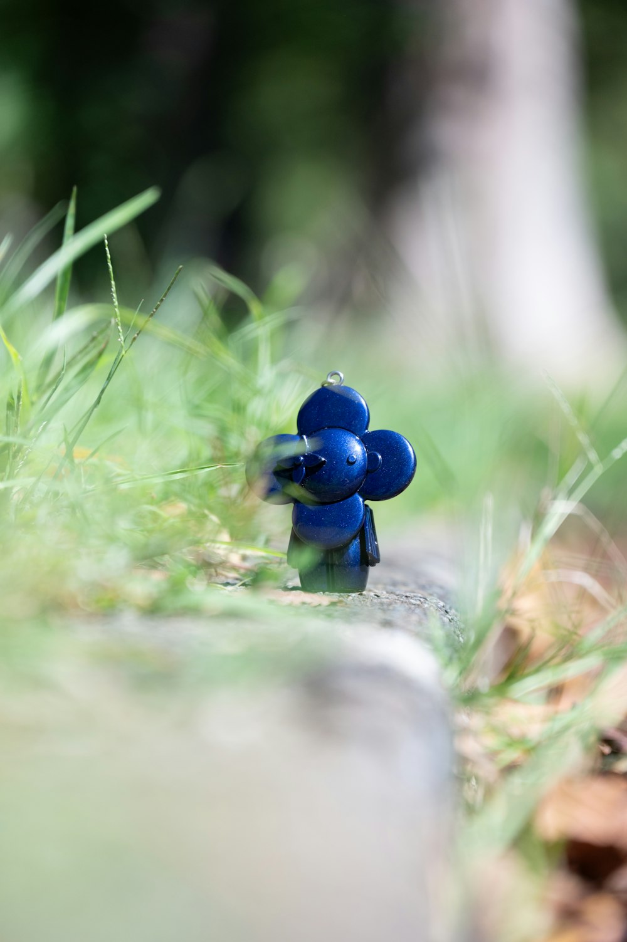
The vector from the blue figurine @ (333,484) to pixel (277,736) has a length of 0.113 metres.
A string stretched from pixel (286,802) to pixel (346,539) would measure 0.121 metres.
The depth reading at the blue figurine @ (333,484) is 0.382 metres.
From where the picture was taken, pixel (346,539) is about 0.384 metres away.
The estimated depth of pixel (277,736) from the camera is 0.284 metres.
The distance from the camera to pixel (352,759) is 0.282 metres.
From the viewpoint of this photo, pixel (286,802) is 0.275 metres away.
